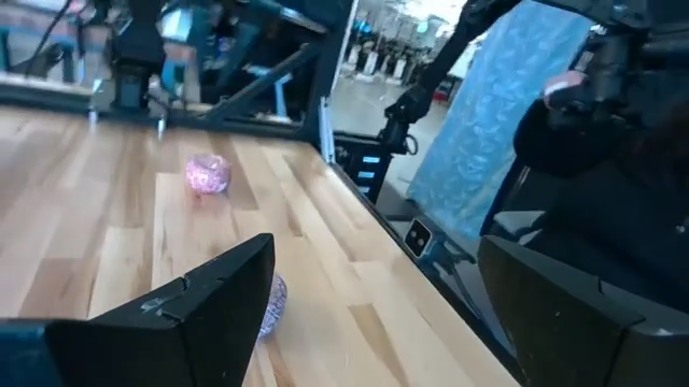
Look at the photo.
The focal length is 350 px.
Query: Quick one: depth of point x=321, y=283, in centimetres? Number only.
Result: 39.3
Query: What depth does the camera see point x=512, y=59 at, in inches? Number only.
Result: 84.2
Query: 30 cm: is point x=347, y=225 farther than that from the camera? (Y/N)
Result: Y.
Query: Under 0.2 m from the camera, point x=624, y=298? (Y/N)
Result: Y.
